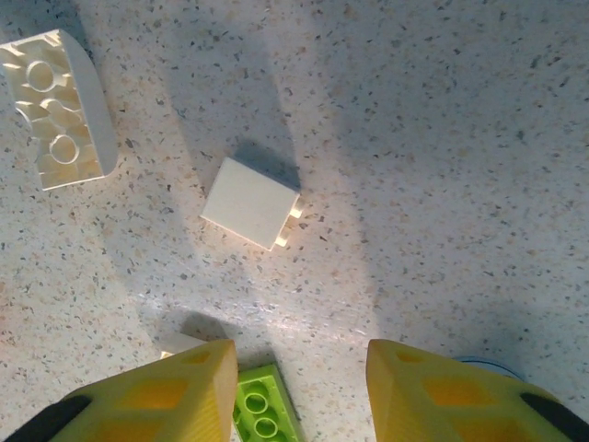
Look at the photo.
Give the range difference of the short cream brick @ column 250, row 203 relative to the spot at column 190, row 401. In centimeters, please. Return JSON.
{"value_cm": 10.5}
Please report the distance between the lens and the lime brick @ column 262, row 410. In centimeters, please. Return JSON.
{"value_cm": 19.4}
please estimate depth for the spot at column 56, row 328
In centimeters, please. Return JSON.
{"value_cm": 20.8}
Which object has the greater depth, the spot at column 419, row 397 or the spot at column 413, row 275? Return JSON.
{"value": "spot at column 413, row 275"}
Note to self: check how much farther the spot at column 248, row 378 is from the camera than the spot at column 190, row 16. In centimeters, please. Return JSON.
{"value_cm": 2.6}
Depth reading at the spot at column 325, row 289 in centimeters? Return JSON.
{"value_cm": 19.0}
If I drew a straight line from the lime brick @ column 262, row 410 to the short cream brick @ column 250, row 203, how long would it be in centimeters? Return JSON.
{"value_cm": 11.4}
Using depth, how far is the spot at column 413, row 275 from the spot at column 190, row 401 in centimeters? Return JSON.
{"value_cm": 14.6}
